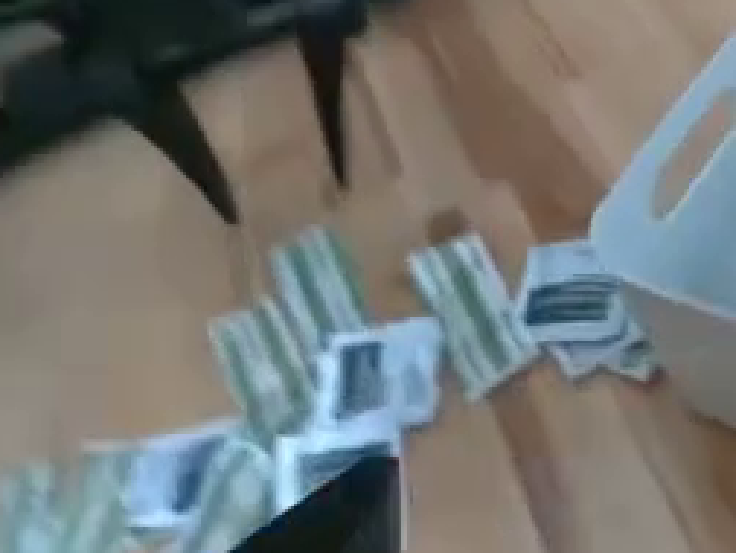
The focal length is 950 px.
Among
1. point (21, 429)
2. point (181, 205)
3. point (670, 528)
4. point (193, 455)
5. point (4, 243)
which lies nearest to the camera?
point (670, 528)

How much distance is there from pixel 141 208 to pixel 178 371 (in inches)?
5.58

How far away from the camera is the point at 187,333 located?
0.471 metres

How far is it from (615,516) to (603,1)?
0.301 m

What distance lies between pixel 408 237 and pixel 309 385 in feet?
0.286

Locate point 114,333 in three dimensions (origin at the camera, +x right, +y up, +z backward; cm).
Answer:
(-12.6, -3.0, -49.7)

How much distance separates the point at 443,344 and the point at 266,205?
0.162 metres

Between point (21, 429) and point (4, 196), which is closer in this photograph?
point (21, 429)

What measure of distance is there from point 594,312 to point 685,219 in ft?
0.195

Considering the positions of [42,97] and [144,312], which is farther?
[144,312]

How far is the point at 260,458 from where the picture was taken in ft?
1.282

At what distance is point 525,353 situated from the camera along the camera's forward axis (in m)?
0.367

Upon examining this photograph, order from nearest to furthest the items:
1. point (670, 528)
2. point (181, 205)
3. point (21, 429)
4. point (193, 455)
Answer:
point (670, 528), point (193, 455), point (21, 429), point (181, 205)

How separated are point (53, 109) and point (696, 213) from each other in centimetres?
26.8

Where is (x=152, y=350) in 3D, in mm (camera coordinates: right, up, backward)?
(-103, -37, -474)

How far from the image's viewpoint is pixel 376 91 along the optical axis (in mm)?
536

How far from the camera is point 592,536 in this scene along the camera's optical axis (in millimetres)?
307

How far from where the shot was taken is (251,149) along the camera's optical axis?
0.554 meters

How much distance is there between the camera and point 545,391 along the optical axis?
35.3 centimetres

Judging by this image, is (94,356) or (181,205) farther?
(181,205)

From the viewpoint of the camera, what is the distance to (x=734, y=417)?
0.294m

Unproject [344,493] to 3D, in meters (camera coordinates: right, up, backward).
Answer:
(-0.002, -0.022, -0.093)

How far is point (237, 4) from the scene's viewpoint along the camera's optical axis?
37.1 cm
